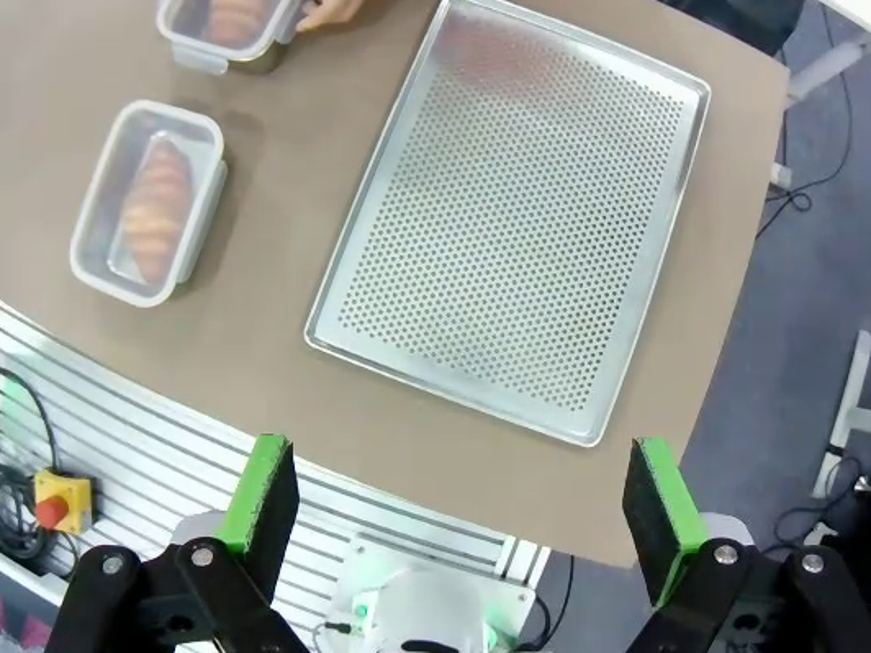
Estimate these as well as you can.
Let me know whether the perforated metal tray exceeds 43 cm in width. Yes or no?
No
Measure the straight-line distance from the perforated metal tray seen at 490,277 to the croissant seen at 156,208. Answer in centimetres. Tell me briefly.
Looks like 34.4 cm.
